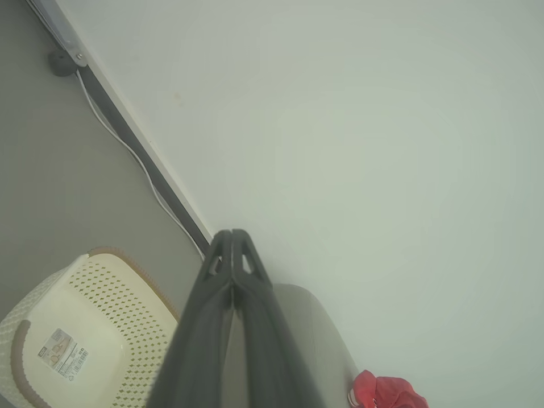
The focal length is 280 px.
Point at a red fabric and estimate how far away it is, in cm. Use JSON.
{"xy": [384, 393], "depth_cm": 61.4}
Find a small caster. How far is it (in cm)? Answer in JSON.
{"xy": [63, 67], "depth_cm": 63.7}
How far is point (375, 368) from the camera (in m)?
1.160
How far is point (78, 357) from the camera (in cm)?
47.8
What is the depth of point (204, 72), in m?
0.656
